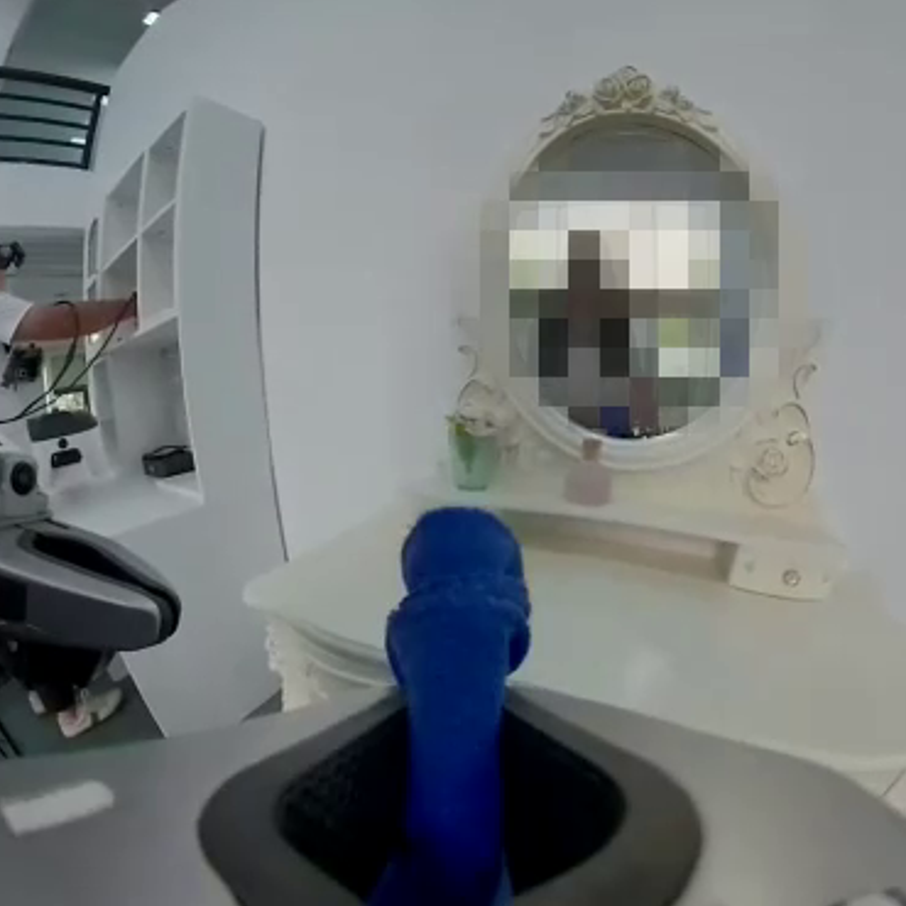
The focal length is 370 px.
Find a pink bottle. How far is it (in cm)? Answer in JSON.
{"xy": [588, 486], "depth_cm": 58.1}
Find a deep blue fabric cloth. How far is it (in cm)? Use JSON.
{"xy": [459, 632], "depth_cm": 8.6}
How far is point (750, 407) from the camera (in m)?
0.49
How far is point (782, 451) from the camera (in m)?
0.49
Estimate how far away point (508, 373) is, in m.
0.65
